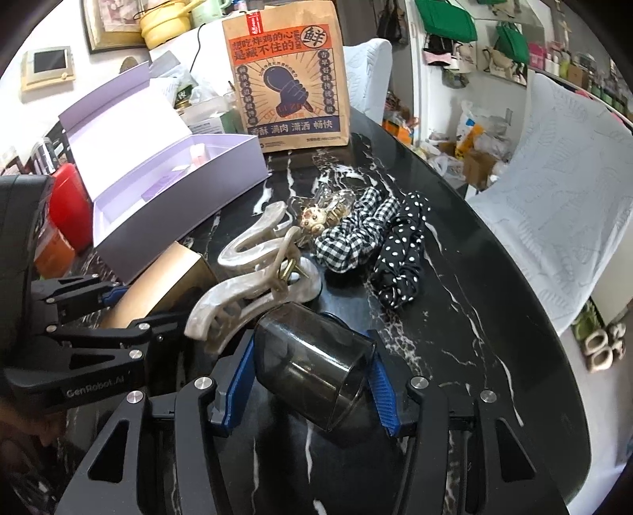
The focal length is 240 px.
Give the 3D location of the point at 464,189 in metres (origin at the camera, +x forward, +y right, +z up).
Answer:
(1.166, 0.892, 0.475)

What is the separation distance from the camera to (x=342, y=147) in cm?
32.2

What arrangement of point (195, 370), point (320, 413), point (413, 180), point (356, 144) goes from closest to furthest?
point (320, 413) → point (195, 370) → point (413, 180) → point (356, 144)

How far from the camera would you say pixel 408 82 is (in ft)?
4.654

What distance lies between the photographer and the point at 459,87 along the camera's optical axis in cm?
125.7

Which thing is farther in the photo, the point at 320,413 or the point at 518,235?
the point at 518,235

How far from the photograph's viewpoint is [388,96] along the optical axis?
1.812 m

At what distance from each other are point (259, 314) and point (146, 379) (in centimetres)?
8.0

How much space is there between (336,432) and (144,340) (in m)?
0.114

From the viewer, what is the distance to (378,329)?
140 mm

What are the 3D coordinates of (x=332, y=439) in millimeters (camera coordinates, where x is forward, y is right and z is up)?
(103, 11, -86)

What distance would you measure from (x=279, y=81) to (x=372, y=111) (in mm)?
357

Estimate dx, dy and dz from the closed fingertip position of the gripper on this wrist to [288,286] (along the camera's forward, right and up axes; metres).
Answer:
(0.022, -0.016, 0.027)

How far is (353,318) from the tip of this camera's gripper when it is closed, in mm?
32

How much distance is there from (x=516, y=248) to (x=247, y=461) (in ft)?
2.230

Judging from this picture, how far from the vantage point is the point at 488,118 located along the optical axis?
4.093 ft

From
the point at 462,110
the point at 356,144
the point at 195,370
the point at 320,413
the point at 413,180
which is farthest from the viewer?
the point at 462,110

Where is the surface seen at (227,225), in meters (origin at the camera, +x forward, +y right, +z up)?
(0.237, -0.086, 0.046)

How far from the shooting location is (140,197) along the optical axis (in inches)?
13.50

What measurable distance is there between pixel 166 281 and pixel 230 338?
0.191ft

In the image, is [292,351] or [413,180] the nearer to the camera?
[292,351]

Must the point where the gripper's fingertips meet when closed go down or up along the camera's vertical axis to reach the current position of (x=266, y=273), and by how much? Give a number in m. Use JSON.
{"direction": "up", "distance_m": 0.035}

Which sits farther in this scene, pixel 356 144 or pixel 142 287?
pixel 356 144

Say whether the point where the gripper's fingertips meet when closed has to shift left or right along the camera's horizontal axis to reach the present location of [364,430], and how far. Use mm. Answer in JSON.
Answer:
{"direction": "right", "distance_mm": 26}

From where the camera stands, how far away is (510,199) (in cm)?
48.7

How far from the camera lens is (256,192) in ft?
0.886

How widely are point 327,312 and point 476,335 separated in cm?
9.8
